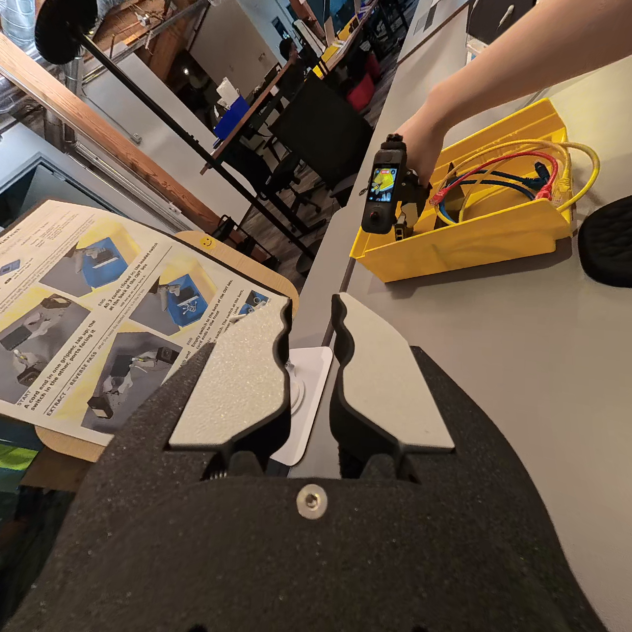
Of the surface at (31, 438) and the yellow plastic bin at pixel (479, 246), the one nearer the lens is the yellow plastic bin at pixel (479, 246).
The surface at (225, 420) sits 6.8 centimetres from the camera.
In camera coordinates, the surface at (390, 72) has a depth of 399.6 centimetres.
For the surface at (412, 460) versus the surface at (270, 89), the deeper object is the surface at (270, 89).
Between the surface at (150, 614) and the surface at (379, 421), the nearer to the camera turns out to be the surface at (150, 614).
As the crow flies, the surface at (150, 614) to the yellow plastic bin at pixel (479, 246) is 44.9 centimetres.
